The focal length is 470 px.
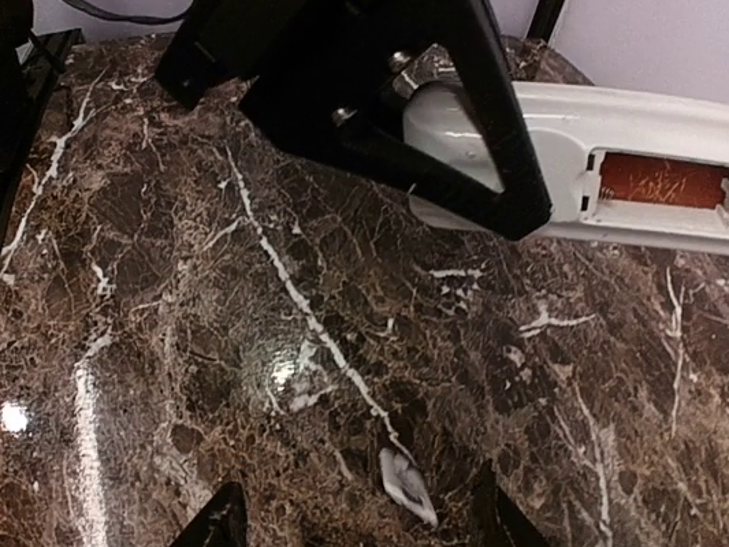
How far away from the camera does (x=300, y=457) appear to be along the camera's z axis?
0.738 ft

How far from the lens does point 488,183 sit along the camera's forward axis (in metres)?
0.129

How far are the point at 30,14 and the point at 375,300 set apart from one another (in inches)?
14.73

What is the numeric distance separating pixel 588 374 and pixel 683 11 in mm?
522

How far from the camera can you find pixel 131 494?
7.68 inches

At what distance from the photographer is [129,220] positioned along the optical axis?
0.987 ft

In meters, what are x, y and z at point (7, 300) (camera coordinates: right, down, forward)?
(-0.231, 0.018, 0.243)

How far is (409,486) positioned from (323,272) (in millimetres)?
143

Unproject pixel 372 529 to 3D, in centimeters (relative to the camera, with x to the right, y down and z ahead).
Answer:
(0.4, 12.6, 20.7)

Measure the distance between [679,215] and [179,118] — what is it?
15.27 inches

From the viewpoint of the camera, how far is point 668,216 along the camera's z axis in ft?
0.405

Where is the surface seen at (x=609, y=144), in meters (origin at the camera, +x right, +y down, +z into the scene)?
(0.067, -0.035, 0.113)

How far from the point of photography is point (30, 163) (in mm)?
321

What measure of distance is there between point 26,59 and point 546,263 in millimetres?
587

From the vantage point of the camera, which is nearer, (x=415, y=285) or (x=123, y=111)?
(x=415, y=285)

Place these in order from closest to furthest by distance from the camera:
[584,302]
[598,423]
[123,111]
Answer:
1. [598,423]
2. [584,302]
3. [123,111]

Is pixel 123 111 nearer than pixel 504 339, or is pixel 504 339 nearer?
pixel 504 339

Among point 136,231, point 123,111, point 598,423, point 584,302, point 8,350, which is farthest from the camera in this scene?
point 123,111

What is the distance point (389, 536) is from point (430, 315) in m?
0.139

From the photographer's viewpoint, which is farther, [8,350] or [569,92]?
[8,350]

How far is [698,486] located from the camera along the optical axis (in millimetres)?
239

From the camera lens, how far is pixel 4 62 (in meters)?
0.295

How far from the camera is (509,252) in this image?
1.120 feet
